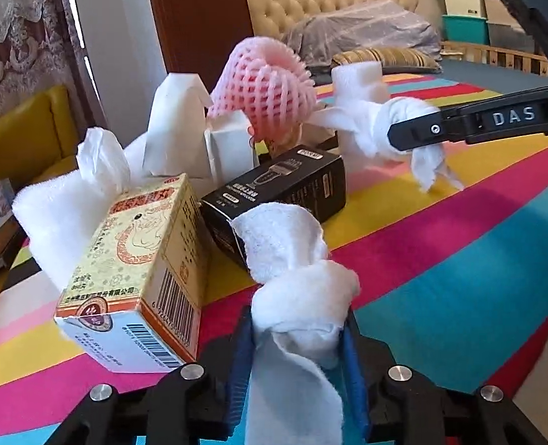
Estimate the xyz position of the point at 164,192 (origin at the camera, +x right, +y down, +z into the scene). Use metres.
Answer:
(-0.056, -0.016, 0.150)

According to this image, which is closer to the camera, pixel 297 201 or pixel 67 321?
pixel 67 321

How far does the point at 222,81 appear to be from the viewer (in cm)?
20.9

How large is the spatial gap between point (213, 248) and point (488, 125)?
16.6 cm

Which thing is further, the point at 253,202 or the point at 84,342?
the point at 253,202

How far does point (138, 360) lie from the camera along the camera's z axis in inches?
4.49

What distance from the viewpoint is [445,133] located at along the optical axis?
0.485ft

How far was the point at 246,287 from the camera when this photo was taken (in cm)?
15.5

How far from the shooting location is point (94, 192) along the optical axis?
0.481 feet

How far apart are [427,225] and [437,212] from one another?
16 mm

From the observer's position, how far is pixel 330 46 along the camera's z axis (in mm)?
1568

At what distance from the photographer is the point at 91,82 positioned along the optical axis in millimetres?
1305

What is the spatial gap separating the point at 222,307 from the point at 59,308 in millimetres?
79

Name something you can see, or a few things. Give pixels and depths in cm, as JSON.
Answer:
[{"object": "black box", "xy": [281, 190], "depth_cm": 15.7}, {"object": "yellow medicine box", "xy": [143, 270], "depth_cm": 10.6}, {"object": "knotted white tissue", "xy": [301, 294], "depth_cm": 10.0}, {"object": "striped tablecloth", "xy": [445, 260], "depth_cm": 13.8}]

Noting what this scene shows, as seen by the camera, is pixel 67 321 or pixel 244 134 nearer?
pixel 67 321

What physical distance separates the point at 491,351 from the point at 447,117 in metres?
0.12

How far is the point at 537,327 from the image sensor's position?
0.294 feet

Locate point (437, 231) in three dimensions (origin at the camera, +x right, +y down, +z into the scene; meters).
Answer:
(0.092, 0.004, 0.156)
